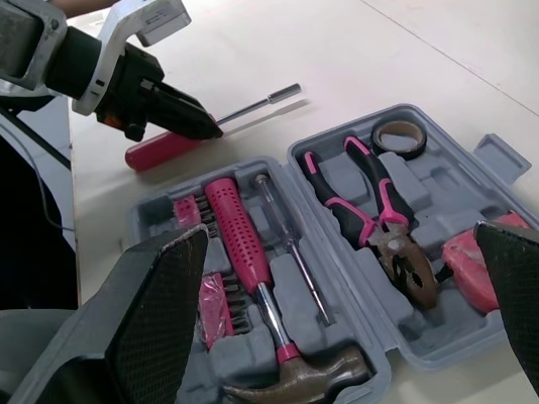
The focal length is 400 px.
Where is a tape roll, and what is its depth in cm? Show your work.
Location: (402, 137)
Edge pixels: (371, 139), (426, 139)
Size in pixels = 426 - 371 = 55 px
Actual size: about 4.3 cm
Distance from the camera = focal length * actual size / size in pixels = 400 * 4.3 / 55 = 31.3 cm
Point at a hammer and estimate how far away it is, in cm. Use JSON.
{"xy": [305, 386], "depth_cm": 19.8}
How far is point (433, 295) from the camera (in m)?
0.229
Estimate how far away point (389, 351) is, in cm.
22.1
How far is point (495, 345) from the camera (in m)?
0.210
